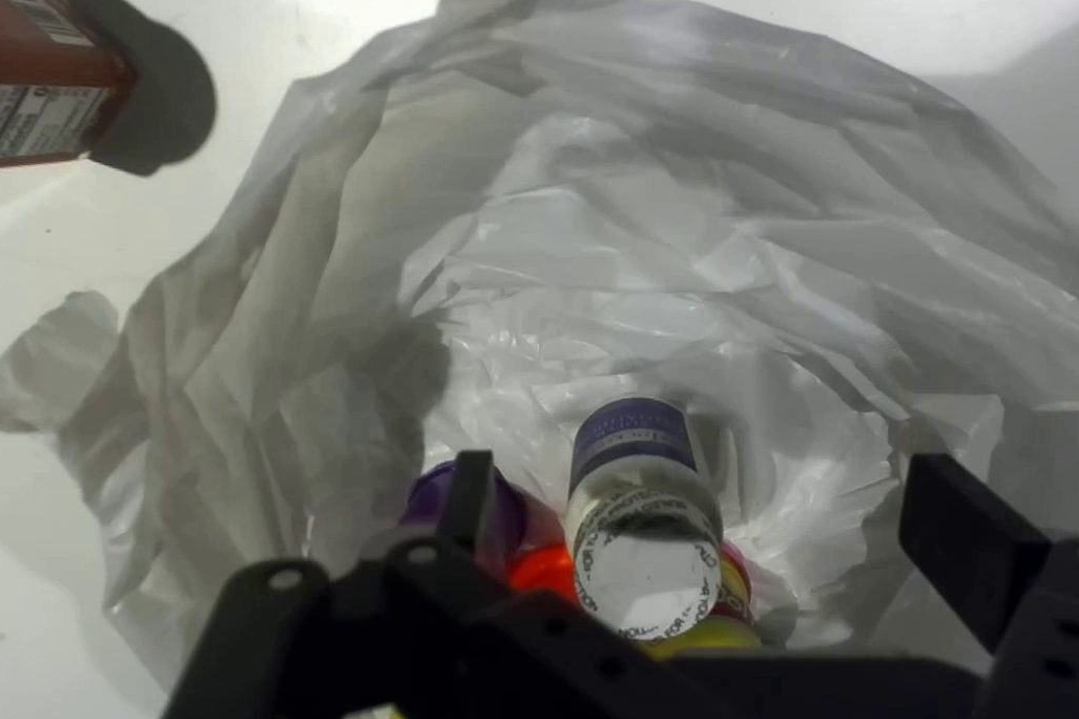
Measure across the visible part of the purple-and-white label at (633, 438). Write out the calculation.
Actual span ≈ 3.7 cm
Edges: (573, 448), (686, 430)
Span in the image = √((686 − 573)² + (448 − 430)²) = 114 px
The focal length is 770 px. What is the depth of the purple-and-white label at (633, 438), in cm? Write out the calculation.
Distance from the camera = focal length × actual span ÷ span in the image = 770 × 3.7 ÷ 114 = 25.0 cm
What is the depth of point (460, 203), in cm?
23.7
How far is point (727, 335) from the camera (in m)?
0.25
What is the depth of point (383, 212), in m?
0.23
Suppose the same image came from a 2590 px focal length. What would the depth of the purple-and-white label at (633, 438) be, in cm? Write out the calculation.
Distance from the camera = focal length × actual span ÷ span in the image = 2590 × 3.7 ÷ 114 = 84.1 cm
